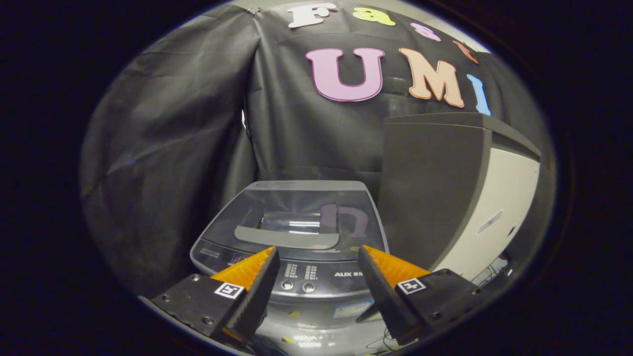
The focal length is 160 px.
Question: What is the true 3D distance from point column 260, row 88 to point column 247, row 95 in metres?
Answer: 0.053 metres.

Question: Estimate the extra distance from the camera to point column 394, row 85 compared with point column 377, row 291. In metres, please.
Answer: 0.296 metres.

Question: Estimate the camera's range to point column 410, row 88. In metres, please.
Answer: 0.374 metres.

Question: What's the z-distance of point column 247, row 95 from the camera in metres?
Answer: 0.410 metres.

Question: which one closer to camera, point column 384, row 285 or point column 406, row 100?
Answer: Point column 384, row 285.

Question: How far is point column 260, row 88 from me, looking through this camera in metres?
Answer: 0.396 metres.

